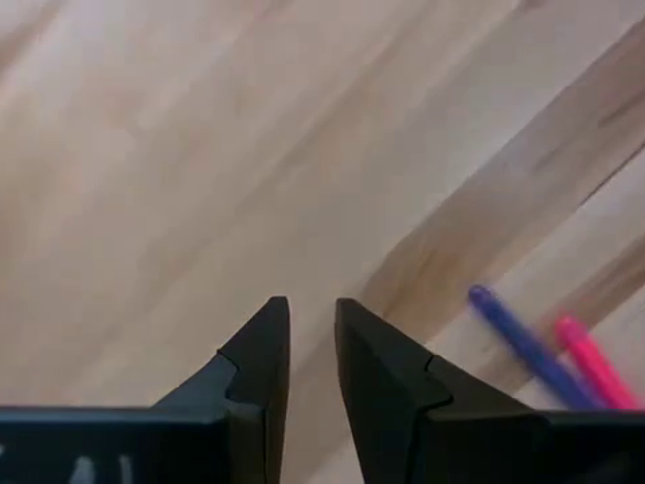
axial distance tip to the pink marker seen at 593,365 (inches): 2.7
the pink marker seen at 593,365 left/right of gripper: right
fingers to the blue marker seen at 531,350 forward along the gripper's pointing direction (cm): 7.6
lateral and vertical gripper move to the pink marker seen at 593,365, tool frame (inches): 5.2 right, 2.4 down
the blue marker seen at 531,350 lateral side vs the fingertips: right
